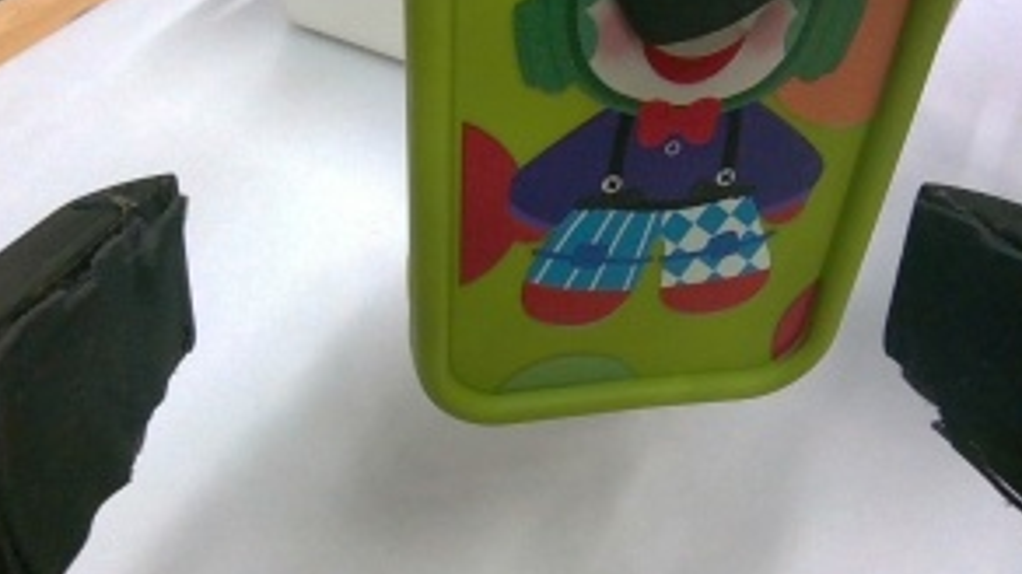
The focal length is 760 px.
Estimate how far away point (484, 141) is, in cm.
10.7
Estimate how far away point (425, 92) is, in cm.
10.3
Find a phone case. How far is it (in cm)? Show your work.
Pixel: (652, 180)
Edge pixels: (411, 94), (918, 94)
Apparent size = 918 - 411 = 507 px
Physical size ~ 7.6 cm
Depth = focal length * physical size / apparent size = 760 * 7.6 / 507 = 11.4 cm
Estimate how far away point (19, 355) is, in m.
0.062
